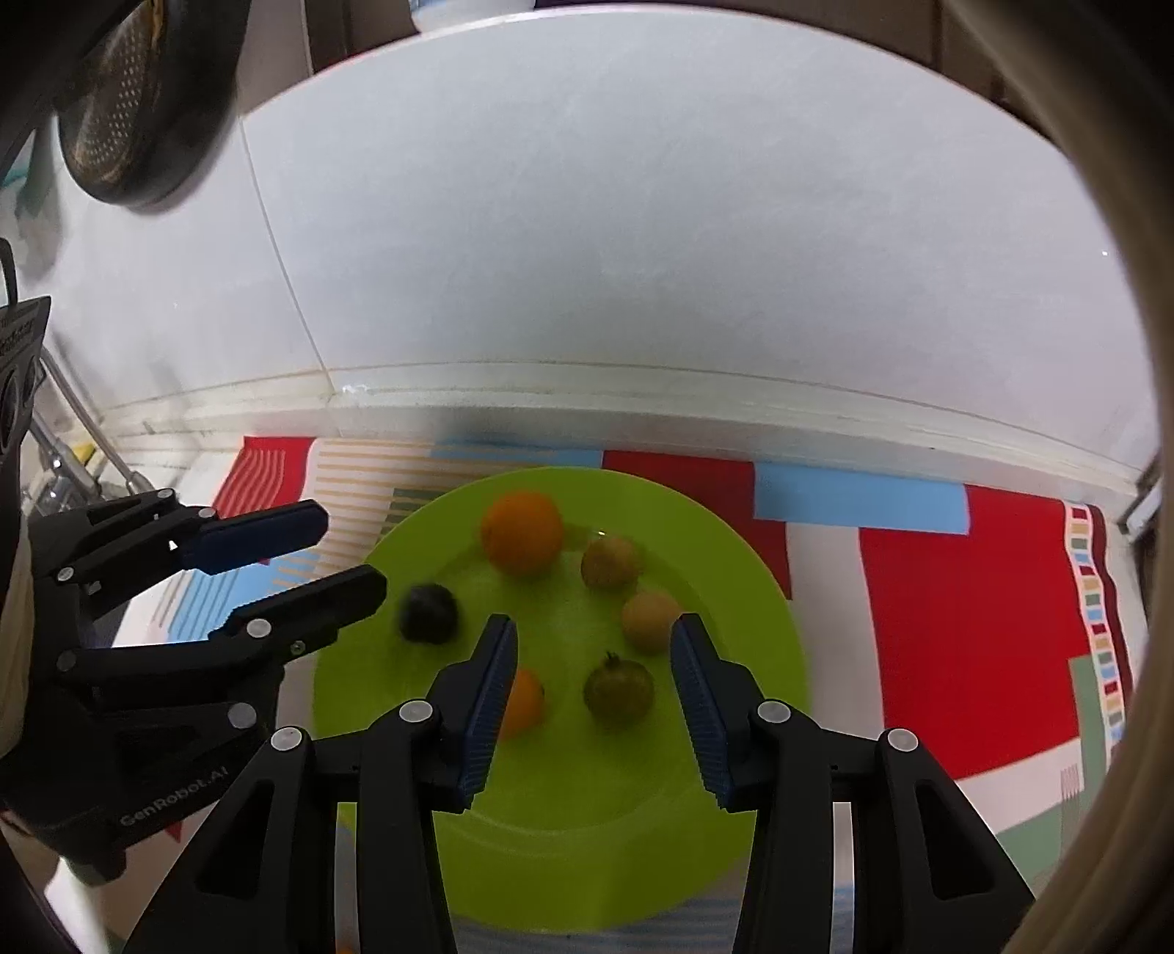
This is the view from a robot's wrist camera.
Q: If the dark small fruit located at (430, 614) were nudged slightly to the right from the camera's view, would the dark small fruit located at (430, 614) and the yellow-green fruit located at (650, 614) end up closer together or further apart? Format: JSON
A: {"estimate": "closer together"}
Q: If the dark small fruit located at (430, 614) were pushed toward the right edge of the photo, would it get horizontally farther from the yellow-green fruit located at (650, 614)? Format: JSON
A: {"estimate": "no"}
